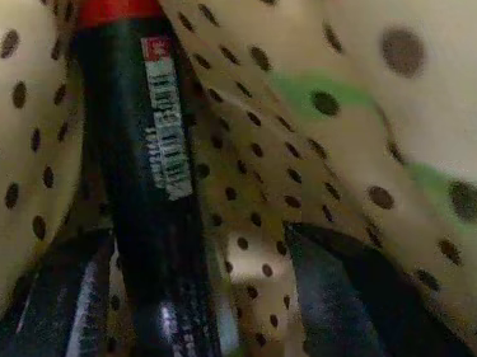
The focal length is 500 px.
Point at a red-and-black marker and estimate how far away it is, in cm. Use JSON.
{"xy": [124, 38], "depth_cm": 9.2}
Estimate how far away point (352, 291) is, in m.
0.07
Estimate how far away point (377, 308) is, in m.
0.07
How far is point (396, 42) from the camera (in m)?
0.05
